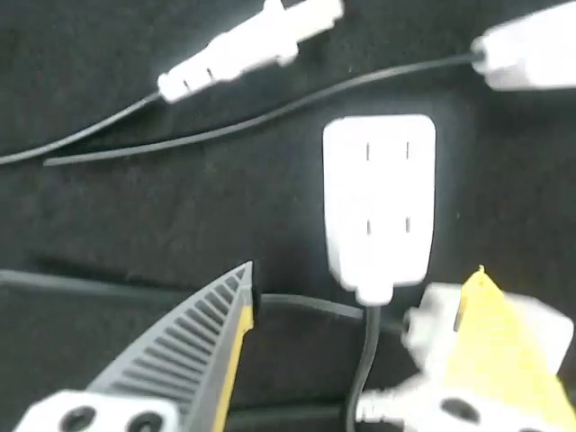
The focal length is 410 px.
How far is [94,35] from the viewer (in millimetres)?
114

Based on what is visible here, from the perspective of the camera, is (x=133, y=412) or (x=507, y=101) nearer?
(x=133, y=412)

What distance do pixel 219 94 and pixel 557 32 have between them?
0.093m

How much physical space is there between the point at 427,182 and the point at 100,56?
9.9 centimetres

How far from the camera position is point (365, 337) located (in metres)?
0.147

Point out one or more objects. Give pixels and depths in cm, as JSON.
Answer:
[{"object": "loose white plug", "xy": [244, 40], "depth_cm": 10.4}, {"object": "white outlet block", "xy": [378, 193], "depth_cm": 11.7}]

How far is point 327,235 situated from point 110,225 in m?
0.069

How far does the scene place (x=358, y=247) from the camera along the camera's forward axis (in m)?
0.121

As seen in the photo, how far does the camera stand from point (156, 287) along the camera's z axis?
5.27 inches

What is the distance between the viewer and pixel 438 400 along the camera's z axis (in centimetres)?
7.3

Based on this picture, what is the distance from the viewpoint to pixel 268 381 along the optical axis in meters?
0.148

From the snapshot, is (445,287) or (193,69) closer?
(193,69)

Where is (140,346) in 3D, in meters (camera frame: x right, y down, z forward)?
(-0.030, 0.029, 0.089)

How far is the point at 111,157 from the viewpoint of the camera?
122 mm

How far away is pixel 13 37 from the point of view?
111 mm

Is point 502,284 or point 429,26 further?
point 502,284

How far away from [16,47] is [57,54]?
1.1 centimetres

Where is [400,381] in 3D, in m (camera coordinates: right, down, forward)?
(0.046, 0.064, 0.156)
